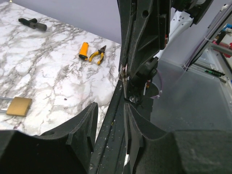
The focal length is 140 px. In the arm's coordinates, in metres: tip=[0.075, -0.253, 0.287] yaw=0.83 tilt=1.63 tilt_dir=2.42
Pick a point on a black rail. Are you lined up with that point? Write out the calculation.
Black rail: at (108, 137)
Where the gripper would land, going straight down: (84, 172)
Error right in the picture ≈ 0.057 m
Error up in the picture ≈ 0.094 m
Picture right, in the arm's axes = (cos(yaw), sin(yaw)) = (cos(0.83), sin(0.83)) = (0.675, 0.738)
Picture up, in the arm's axes = (-sin(yaw), cos(yaw)) = (-0.738, 0.675)
Move = error right × picture right + error up × picture up = 0.057 × (0.675, 0.738) + 0.094 × (-0.738, 0.675) = (-0.031, 0.106) m
Goal = tip + move = (0.075, -0.253) + (-0.031, 0.106) = (0.044, -0.147) m
Length of the move = √((-0.031)² + 0.106²) = 0.110 m
Lined up (within 0.02 m)? 0.110 ≥ 0.02, so no
